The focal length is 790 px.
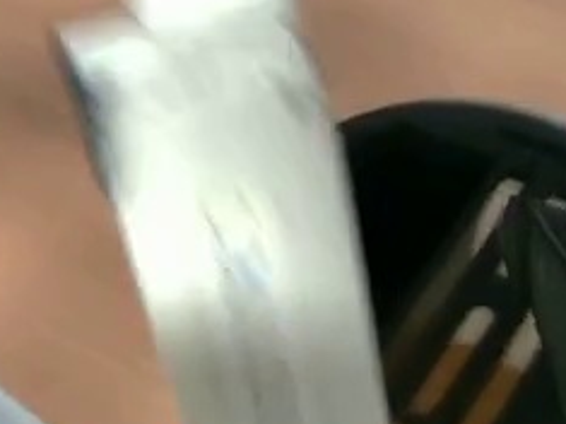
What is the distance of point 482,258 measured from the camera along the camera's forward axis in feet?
0.91

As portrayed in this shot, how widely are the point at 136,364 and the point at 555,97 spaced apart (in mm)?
344

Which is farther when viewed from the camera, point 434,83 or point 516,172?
point 434,83

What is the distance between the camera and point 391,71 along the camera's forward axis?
61.0 centimetres

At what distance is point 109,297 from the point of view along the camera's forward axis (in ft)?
1.64

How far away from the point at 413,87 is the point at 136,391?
0.990ft

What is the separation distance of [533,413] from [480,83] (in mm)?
389

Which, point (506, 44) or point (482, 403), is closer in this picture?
point (482, 403)

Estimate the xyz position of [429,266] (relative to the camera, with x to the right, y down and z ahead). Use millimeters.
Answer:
(48, 18, 276)

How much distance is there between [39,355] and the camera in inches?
18.76

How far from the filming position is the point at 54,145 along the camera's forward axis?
1.930 ft

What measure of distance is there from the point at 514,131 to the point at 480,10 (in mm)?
372

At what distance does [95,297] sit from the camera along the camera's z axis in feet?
1.64

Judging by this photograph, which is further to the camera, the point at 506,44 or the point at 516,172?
the point at 506,44

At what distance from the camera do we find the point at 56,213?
547 mm

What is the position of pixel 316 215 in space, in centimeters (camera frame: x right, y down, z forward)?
(0.5, 0.1, 13.4)

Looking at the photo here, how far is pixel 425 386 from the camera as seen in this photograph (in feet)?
0.82
